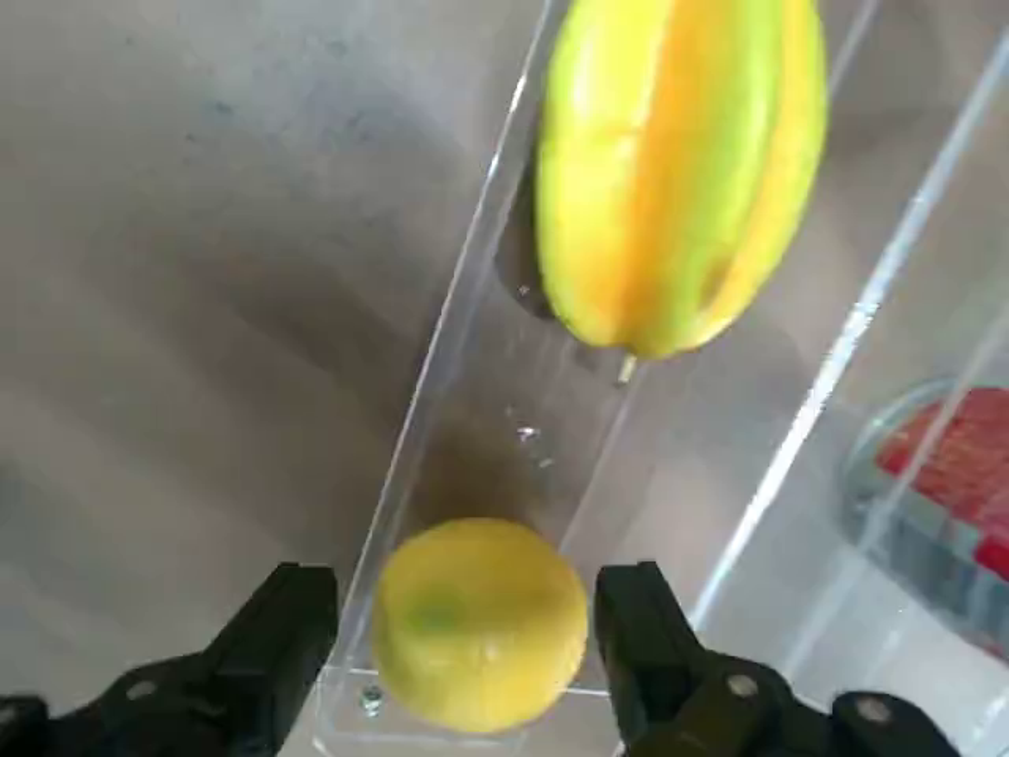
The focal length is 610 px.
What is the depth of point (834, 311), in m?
0.224
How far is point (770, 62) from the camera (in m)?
0.118
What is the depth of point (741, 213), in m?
0.127
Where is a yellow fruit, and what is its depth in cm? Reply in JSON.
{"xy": [685, 109], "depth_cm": 12.6}
